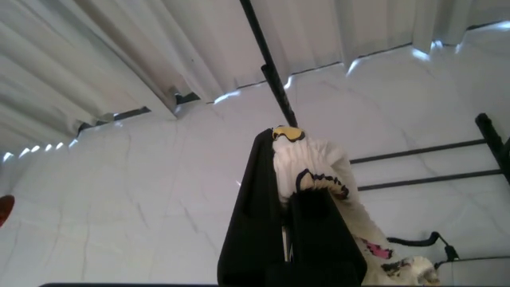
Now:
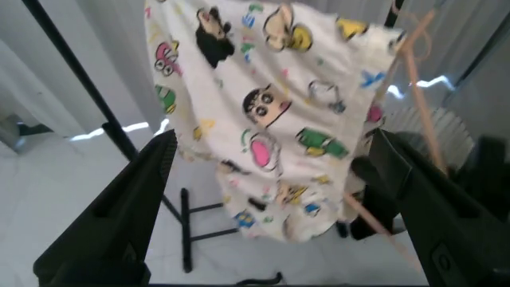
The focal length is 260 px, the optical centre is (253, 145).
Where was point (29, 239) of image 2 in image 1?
[192, 182]
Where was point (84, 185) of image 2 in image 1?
[226, 141]
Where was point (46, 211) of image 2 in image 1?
[201, 162]
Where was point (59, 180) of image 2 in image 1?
[207, 137]
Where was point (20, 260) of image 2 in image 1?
[188, 197]
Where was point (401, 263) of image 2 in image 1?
out of view
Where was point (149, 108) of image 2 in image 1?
[278, 68]
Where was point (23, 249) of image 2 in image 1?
[189, 189]
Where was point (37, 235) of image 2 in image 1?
[197, 180]
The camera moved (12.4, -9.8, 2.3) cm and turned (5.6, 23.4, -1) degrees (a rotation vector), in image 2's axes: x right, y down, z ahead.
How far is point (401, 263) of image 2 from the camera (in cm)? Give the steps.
Match in image 1: out of view, so can't triangulate
Estimated depth ≈ 109.0 cm
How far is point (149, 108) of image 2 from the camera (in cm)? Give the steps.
Match in image 1: (278, 68)
Lens distortion: small
With the camera's turn undone = (278, 68) rotated by (-5.6, -23.4, 1) degrees = (171, 92)
Parallax in x = 171 − 149 = 22 px
Pixels from centre = 171 − 253 = -82 px
Depth = (focal length × move right − pixels from centre × move ahead) / parallax = (260 × 12.4 − (-82) × 2.3) / 22 = (3224 − (-188.6)) / 22 = 3412.6 / 22 = 155.1 cm
